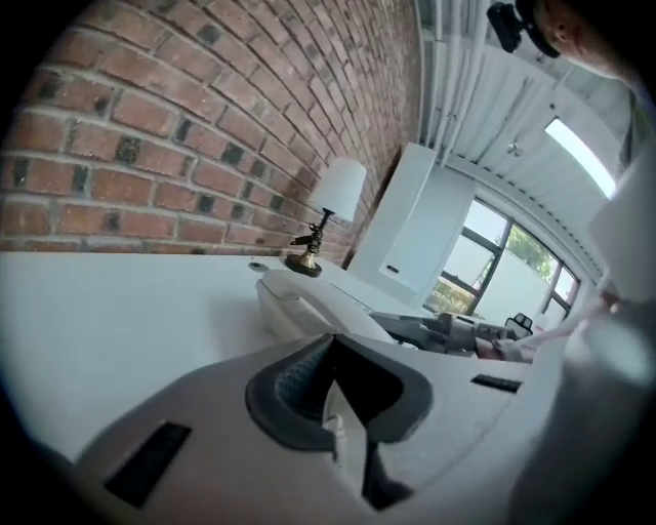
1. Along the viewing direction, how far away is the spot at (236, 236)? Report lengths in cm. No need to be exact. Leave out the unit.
36
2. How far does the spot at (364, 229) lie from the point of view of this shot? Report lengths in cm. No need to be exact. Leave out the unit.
140
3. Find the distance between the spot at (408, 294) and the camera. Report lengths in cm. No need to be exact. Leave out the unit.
111
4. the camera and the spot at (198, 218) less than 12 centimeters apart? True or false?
false
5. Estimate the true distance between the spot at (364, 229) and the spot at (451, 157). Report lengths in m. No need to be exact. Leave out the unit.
2.09
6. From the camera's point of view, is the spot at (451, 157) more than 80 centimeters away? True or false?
true
